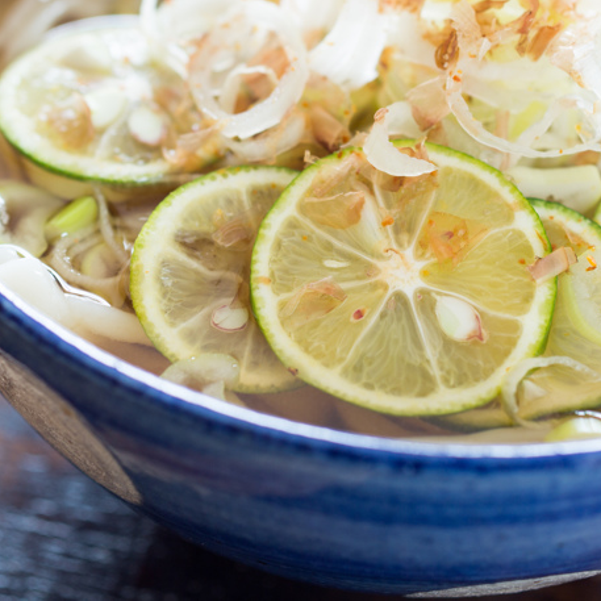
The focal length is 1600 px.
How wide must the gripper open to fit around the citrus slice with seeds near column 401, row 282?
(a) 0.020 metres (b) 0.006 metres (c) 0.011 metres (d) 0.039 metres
(d) 0.039 metres
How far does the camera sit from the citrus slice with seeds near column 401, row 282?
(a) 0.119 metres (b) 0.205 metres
(b) 0.205 metres
